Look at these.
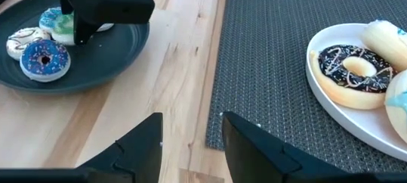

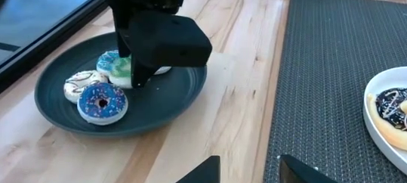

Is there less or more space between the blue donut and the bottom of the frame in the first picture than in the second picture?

more

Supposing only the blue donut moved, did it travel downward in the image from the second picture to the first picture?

no

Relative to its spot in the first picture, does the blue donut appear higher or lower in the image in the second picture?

lower

